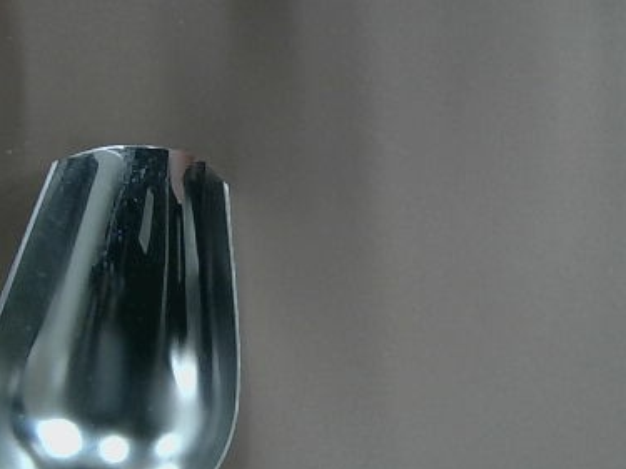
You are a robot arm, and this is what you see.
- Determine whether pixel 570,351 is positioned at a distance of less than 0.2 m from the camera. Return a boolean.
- False
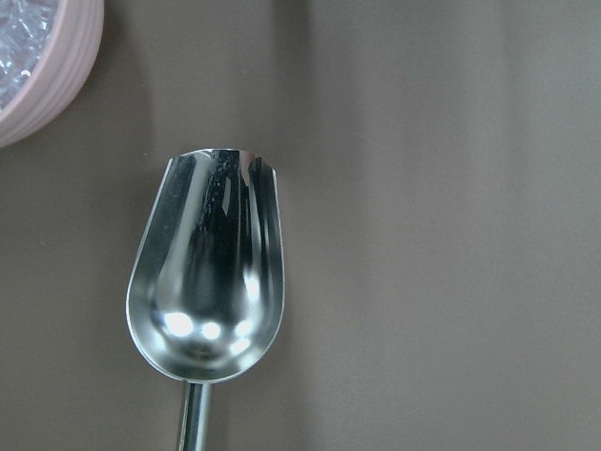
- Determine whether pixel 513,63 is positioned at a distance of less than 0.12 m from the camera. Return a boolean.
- False
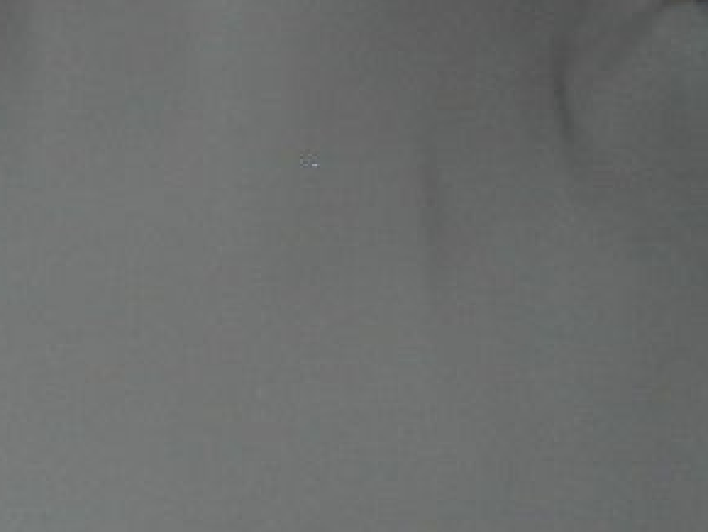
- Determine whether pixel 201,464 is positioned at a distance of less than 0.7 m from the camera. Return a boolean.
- True
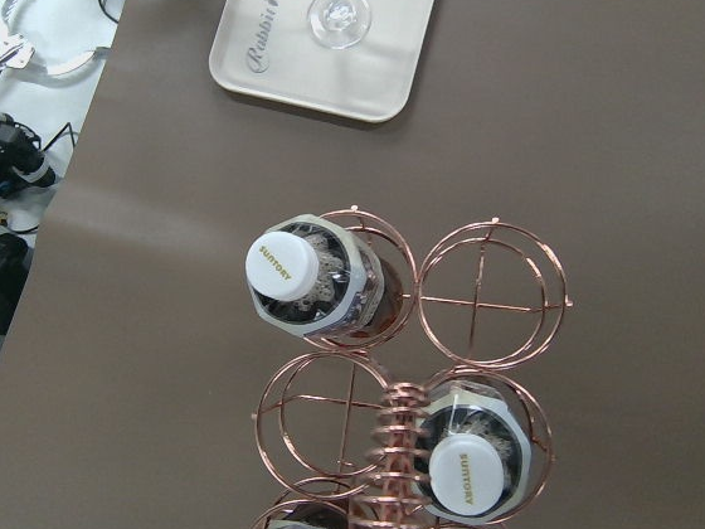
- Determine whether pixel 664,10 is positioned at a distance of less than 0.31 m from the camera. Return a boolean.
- False
